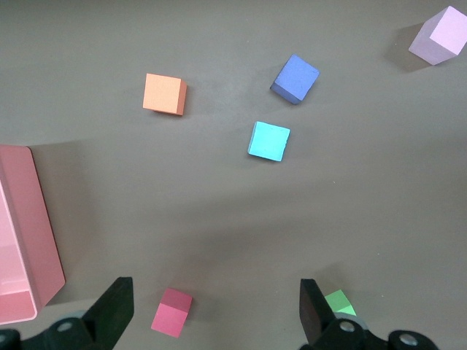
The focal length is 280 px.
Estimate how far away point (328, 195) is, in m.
0.577
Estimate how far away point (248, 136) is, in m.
0.558
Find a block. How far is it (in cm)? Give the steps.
Location: (292, 84)
Opposite edges: (281, 70), (309, 89)
Apparent size = √((309 − 281)² + (89 − 70)²) = 34 px
True size ≈ 5.9 cm
Distance = focal length × true size / apparent size = 280 × 5.9 / 34 = 48.6 cm
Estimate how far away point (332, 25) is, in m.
0.530
